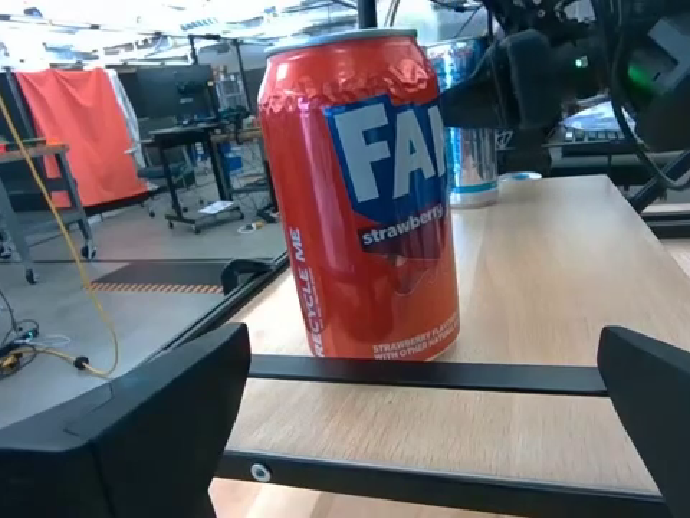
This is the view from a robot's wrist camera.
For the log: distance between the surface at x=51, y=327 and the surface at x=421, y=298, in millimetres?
About 3446 millimetres.
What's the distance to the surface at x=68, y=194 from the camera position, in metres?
Close to 4.611 metres.
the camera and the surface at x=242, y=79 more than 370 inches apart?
no
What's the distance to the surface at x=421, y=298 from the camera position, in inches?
Close to 6.8 inches.
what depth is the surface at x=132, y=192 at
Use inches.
Approximately 220.3 inches.
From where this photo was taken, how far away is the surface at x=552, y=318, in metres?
Somewhere near 0.203 metres.
